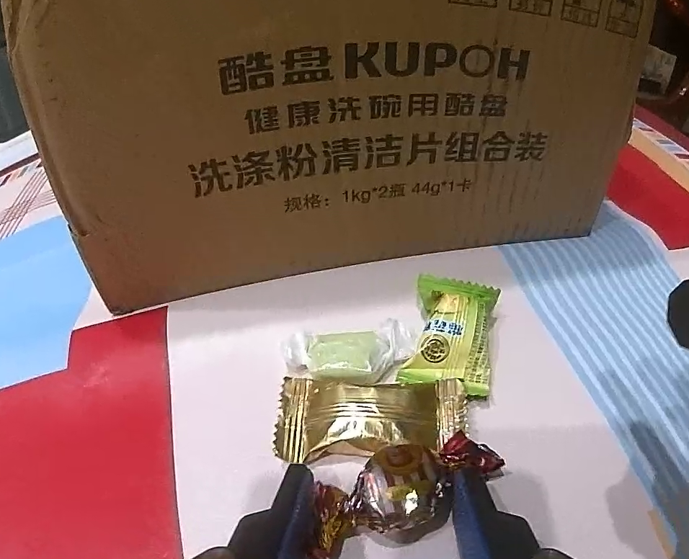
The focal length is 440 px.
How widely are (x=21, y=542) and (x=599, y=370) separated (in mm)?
217

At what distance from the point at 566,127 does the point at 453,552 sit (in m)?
0.156

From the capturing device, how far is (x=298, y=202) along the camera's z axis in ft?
0.514

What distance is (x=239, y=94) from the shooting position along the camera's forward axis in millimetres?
126

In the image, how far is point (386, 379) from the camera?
0.466 ft

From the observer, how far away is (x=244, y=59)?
4.68 inches

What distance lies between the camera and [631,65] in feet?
0.443

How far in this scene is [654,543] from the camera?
0.091 meters

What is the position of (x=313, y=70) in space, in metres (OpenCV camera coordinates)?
(-0.010, -0.065, 0.126)

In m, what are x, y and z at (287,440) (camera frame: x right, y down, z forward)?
(-0.018, 0.047, 0.125)

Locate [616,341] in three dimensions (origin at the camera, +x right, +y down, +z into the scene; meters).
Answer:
(0.108, 0.021, 0.152)

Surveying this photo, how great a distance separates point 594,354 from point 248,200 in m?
0.139

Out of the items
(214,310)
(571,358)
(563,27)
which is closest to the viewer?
(563,27)

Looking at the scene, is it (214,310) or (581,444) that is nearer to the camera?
(581,444)

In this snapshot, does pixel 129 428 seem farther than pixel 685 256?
No

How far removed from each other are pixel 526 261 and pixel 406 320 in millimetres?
66

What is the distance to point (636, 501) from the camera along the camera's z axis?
10.3cm

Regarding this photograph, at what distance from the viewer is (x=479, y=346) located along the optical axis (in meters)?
0.140

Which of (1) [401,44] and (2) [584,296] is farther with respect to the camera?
(2) [584,296]

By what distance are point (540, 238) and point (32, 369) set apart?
0.236 metres

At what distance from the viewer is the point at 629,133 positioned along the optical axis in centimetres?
15.8

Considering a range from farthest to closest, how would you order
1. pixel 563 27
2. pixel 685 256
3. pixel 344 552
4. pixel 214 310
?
pixel 685 256
pixel 214 310
pixel 563 27
pixel 344 552

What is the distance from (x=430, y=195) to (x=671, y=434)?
127 mm
